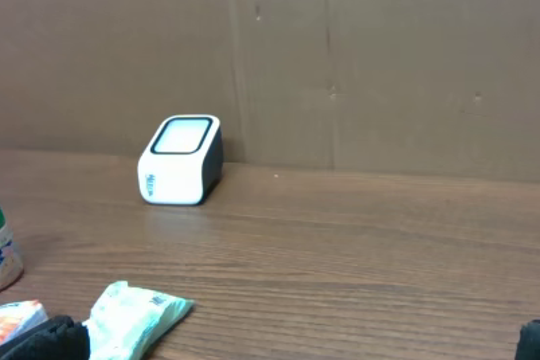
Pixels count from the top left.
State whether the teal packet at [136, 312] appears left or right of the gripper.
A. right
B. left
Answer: B. left
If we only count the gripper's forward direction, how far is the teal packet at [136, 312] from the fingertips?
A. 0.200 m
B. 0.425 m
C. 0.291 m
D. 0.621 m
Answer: A. 0.200 m
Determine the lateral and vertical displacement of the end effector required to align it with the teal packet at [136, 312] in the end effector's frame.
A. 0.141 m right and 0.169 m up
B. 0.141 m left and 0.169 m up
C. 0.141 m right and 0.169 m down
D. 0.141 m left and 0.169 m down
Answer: D. 0.141 m left and 0.169 m down
